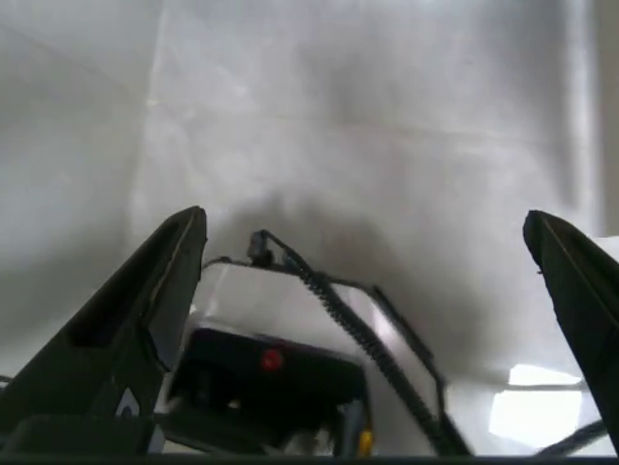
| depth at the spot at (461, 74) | 76.0 centimetres |
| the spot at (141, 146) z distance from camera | 96.5 centimetres |
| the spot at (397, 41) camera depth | 80.0 centimetres |
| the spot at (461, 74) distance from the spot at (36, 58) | 73.4 centimetres |
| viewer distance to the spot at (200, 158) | 92.5 centimetres |
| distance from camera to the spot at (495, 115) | 73.5 centimetres |
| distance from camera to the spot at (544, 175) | 70.1 centimetres |
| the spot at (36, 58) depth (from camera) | 72.8 centimetres |
